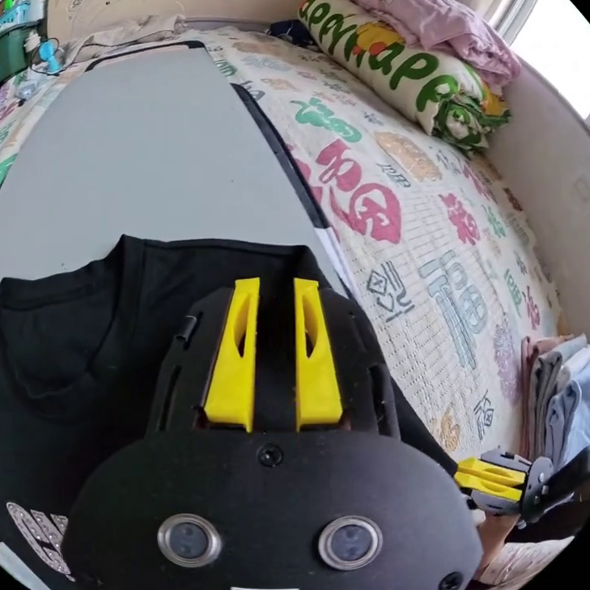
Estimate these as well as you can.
line length point 103,241 to point 215,85 (millimetres):
611
point 103,241 vs point 226,179 farther:
point 226,179
distance between point 298,134 and point 226,179 (millimetres):
281
point 255,73 / point 183,278 distance (millimetres):
908
point 298,134 depth estimate (millimetres):
497
camera range gap point 462,188 over point 255,73 (millimetres):
123
